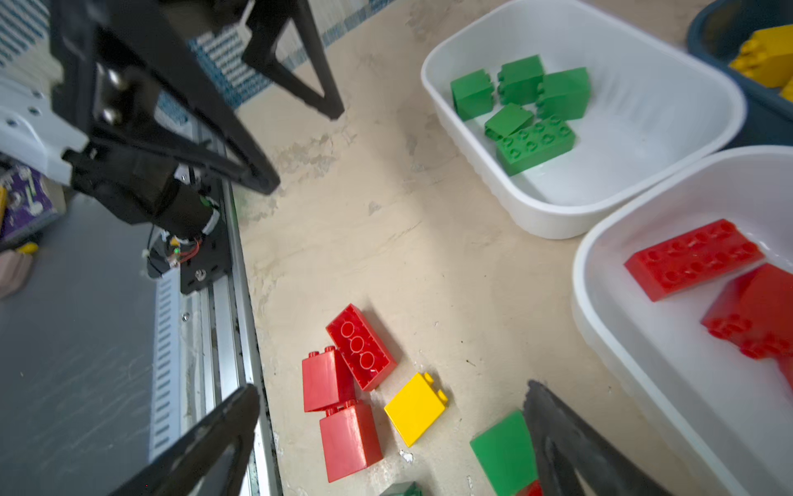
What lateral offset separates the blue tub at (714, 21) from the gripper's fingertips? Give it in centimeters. right: 26.8
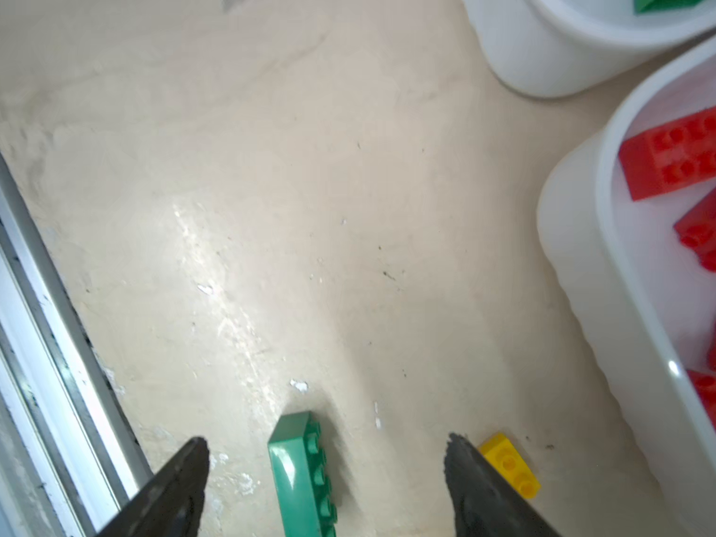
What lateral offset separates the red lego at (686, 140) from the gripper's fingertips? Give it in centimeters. right: 17.7
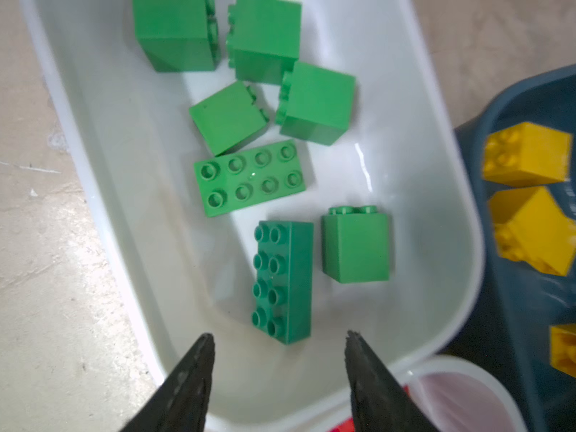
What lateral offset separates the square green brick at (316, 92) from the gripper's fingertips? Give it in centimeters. right: 2.4
